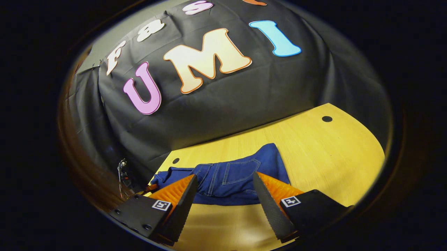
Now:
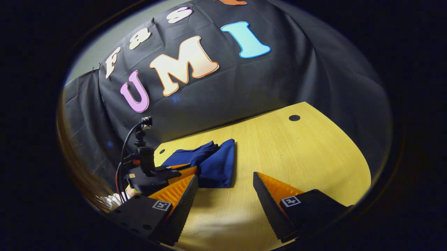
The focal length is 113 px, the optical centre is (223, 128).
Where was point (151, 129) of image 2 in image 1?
[160, 134]
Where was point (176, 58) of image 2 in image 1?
[200, 49]
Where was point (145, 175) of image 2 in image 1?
moved
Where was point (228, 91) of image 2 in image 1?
[261, 90]
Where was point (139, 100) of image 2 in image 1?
[147, 99]
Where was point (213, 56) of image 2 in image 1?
[244, 51]
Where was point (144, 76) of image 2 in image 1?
[155, 70]
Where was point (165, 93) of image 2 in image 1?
[183, 90]
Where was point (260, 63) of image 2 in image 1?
[293, 62]
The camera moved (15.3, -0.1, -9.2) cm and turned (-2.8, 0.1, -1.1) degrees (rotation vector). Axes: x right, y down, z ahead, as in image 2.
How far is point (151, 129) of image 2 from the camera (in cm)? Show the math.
In image 1: (160, 134)
Lens distortion: too large to triangulate
Depth by eye ~ 71.8 cm
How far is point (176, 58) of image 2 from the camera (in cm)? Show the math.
In image 1: (200, 49)
Lens distortion: too large to triangulate
Depth by eye ~ 46.4 cm
